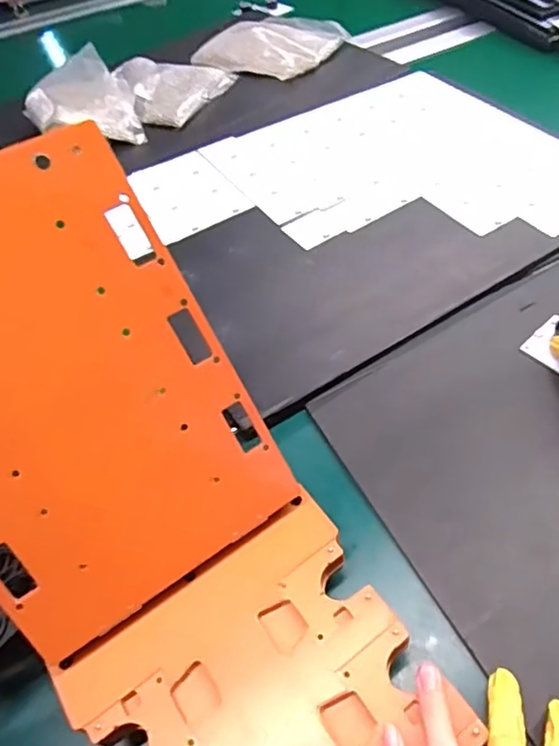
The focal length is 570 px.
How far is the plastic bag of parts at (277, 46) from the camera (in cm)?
82.5
